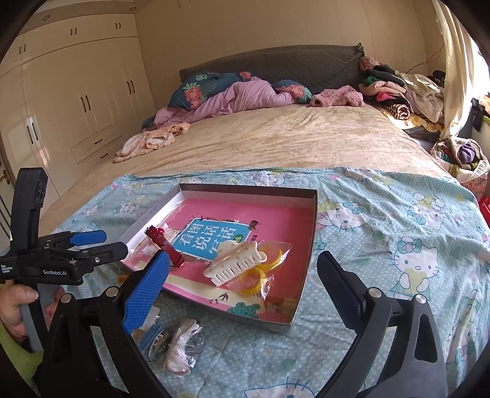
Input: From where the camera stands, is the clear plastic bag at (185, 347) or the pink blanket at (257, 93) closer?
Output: The clear plastic bag
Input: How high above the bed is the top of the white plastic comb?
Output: ~47 mm
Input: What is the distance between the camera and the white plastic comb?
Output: ~210 mm
